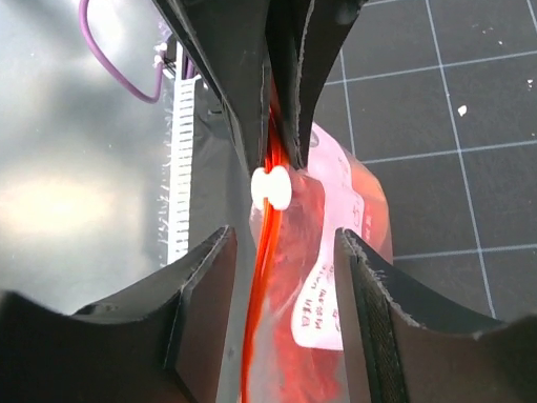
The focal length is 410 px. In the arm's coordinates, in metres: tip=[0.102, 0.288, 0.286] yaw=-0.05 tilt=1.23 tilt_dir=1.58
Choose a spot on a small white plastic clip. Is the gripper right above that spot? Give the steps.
Small white plastic clip: at (271, 185)
Going straight down, the gripper lands at: (282, 237)
Error right in the image ≈ -0.002 m
Error up in the image ≈ 0.018 m
Image right, in the arm's axes = (cos(yaw), sin(yaw)) = (cos(-0.05), sin(-0.05)) = (0.999, -0.050)
Image up, in the arm's axes = (-sin(yaw), cos(yaw)) = (0.050, 0.999)
Move = error right · image right + error up · image up = -0.002 · (0.999, -0.050) + 0.018 · (0.050, 0.999) = (-0.001, 0.018) m
Goal = tip + move = (0.102, 0.288) + (-0.001, 0.018) = (0.101, 0.306) m
Distance to move = √((-0.001)² + 0.018²) = 0.018 m
Lined up (within 0.02 m)? 0.018 < 0.02, so yes
